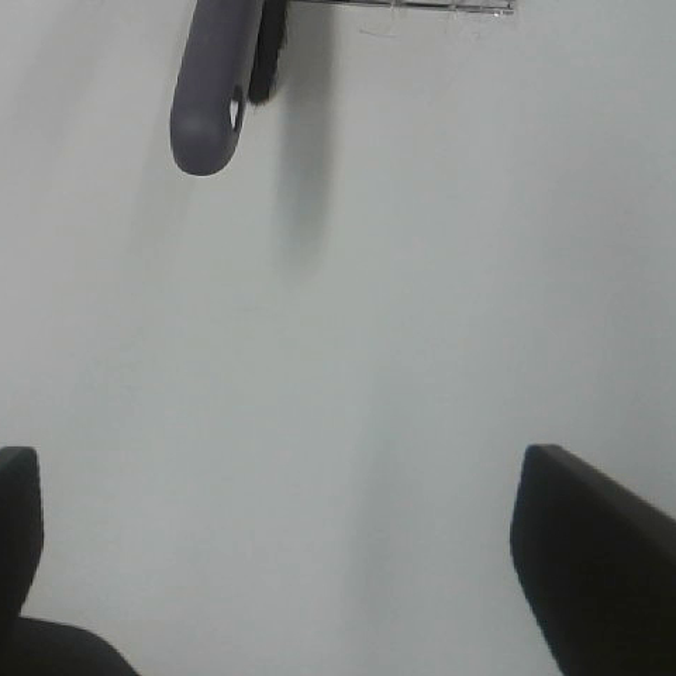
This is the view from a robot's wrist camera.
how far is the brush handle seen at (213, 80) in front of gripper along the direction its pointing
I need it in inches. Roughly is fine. 8 in
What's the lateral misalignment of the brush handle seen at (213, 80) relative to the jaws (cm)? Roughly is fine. Left by 2 cm
